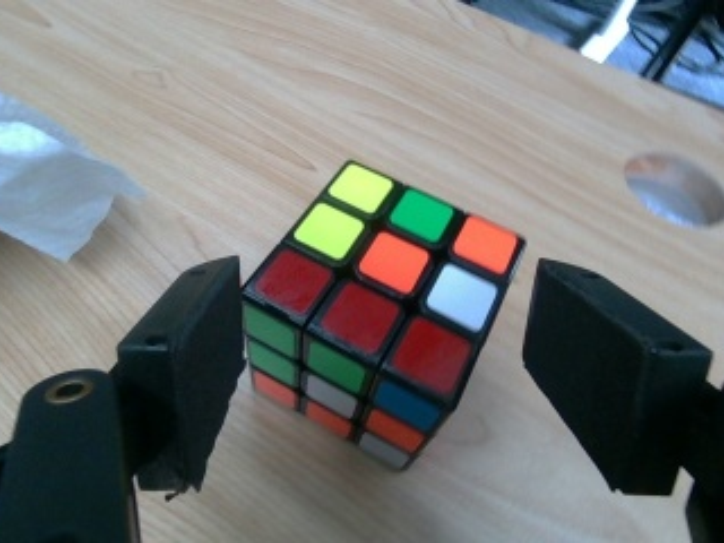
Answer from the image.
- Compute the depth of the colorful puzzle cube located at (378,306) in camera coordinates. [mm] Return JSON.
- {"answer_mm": 100}
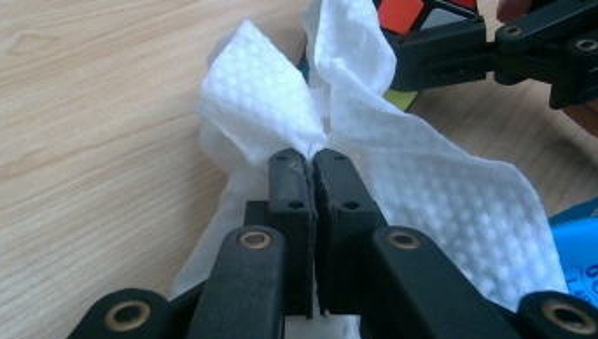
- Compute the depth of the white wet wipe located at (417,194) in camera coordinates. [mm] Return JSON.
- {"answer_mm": 102}
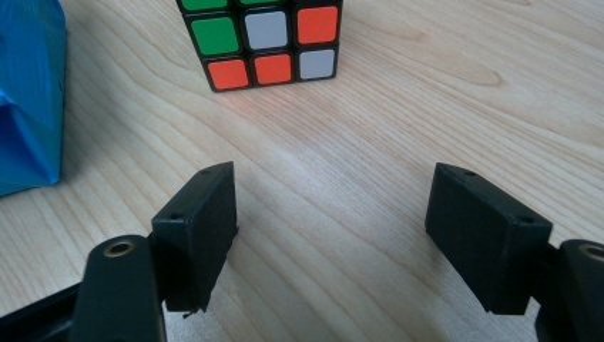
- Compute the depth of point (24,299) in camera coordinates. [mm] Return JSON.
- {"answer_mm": 96}
